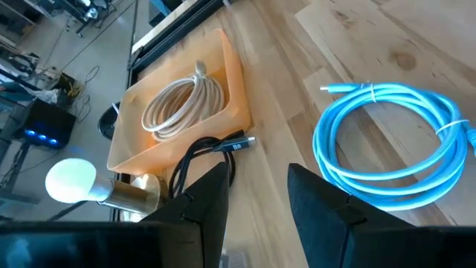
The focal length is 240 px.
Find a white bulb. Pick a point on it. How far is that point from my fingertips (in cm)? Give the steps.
Where the fingertips would meet: at (262, 178), depth ≈ 11.0 cm
White bulb: at (73, 184), depth ≈ 30.7 cm
Forward = object depth - fingertip depth = 30.7 - 11.0 = 19.7 cm
Right of the fingertips ≈ -22.4 cm
Down from the fingertips ≈ 4.4 cm
Distance = √(forward² + right² + down²) = √(19.7² + (-22.4)² + 4.4²) = 30.2 cm
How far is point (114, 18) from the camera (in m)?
4.426
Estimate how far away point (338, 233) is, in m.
0.065
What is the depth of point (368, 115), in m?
0.273
